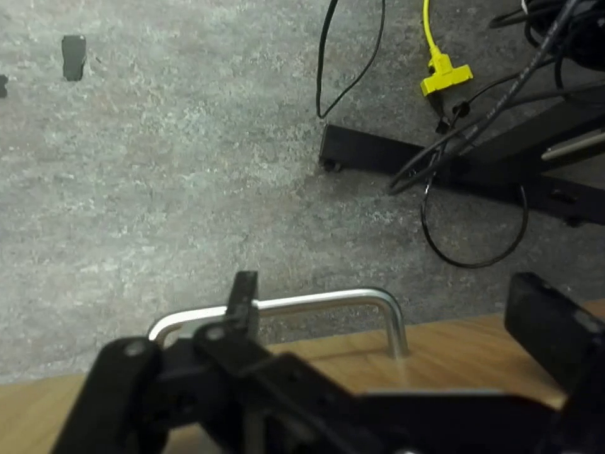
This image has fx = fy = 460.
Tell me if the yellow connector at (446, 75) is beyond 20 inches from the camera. Yes
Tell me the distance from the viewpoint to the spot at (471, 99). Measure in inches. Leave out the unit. 39.1
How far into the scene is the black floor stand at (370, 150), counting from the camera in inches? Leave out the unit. 36.6
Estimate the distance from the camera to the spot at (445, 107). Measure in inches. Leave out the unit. 39.2
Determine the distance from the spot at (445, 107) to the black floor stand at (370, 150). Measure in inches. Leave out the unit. 8.2
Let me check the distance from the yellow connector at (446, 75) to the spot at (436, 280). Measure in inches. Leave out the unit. 16.7
